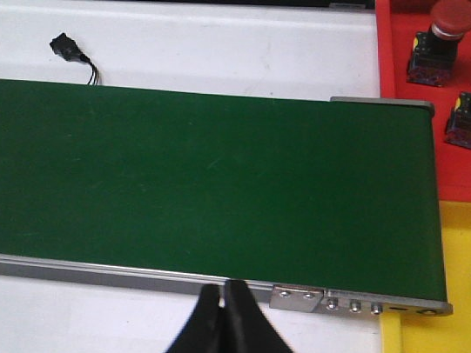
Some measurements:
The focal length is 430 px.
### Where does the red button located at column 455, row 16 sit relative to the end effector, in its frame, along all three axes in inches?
7.4 to the right / 3.4 up / 11.4 forward

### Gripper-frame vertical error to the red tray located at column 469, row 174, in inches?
1.7 down

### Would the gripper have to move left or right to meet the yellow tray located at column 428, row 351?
right

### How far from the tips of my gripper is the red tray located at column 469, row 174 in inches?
13.5

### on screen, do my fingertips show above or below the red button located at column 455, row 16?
below

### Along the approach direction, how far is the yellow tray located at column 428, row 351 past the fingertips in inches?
6.5

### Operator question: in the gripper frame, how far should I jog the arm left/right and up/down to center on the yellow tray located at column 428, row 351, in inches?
5.9 to the right / 5.9 down

